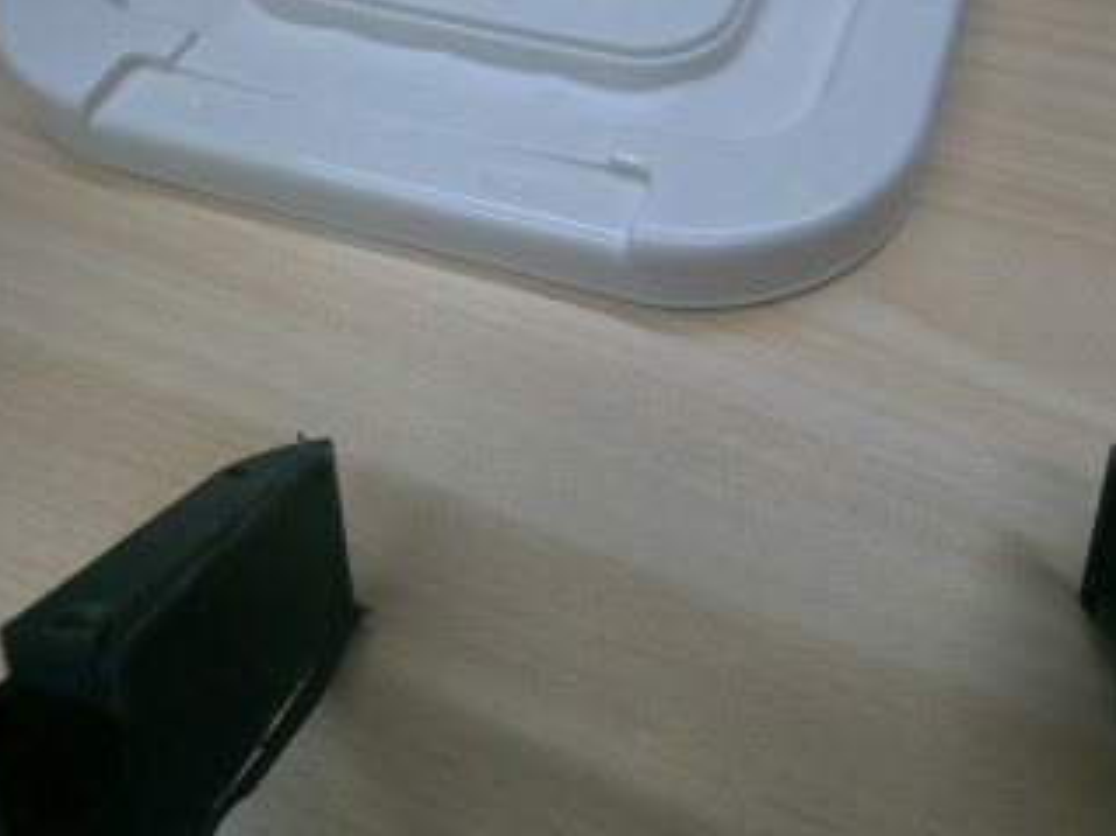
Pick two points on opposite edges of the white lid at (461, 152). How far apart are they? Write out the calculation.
True span ≈ 13.9 cm
Edges: (82, 152), (925, 152)
Span in pixels = 925 - 82 = 843 px
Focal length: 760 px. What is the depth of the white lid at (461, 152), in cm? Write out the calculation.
Distance from the camera = focal length * true span / span in pixels = 760 * 13.9 / 843 = 12.5 cm
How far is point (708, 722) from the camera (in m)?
0.090
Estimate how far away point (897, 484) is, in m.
0.104
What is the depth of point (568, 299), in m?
0.118
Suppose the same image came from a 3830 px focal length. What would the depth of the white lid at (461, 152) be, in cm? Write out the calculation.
Distance from the camera = focal length * true span / span in pixels = 3830 * 13.9 / 843 = 63.2 cm
